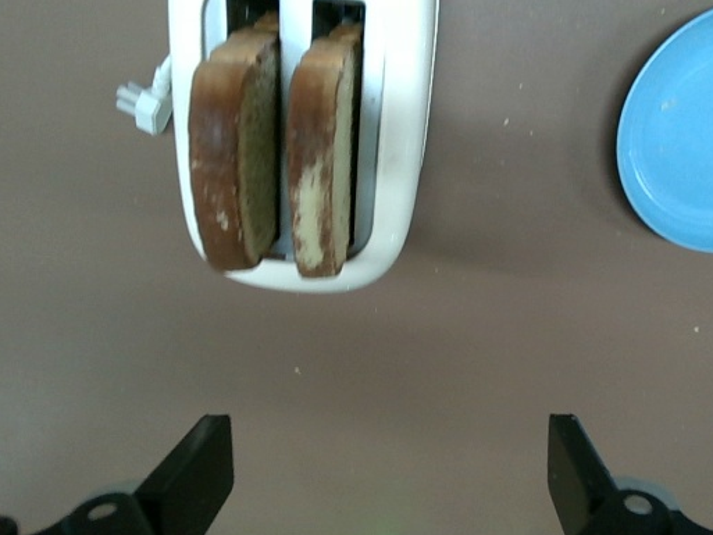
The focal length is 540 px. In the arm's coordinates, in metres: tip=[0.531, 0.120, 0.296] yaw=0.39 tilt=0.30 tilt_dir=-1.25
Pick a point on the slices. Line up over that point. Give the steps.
Slices: pixel (236, 149)
Going straight down, the gripper lands at: (411, 231)
Offset right in the image ≈ -0.065 m
Offset up in the image ≈ 0.068 m
Image right, in the arm's axes = (cos(yaw), sin(yaw)) = (cos(0.39), sin(0.39)) = (0.925, 0.380)
Image up, in the arm's axes = (-sin(yaw), cos(yaw)) = (-0.380, 0.925)
Move = offset right × image right + offset up × image up = -0.065 × (0.925, 0.380) + 0.068 × (-0.380, 0.925) = (-0.086, 0.038) m
Goal = tip + move = (0.531, 0.120) + (-0.086, 0.038) = (0.445, 0.158) m
Distance to move = √((-0.086)² + 0.038²) = 0.094 m
Lined up before moving (within 0.02 m)? 0.094 ≥ 0.02, so no
